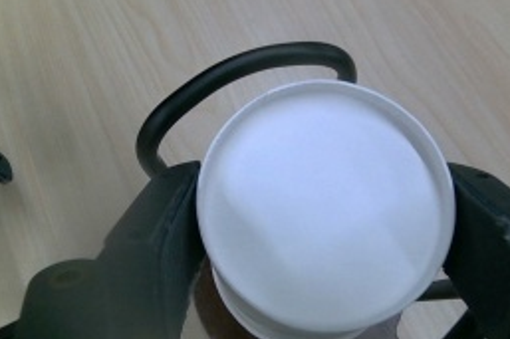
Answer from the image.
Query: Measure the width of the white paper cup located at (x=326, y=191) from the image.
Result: 4.9 centimetres.
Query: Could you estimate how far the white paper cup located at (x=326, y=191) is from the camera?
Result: 8.4 centimetres.
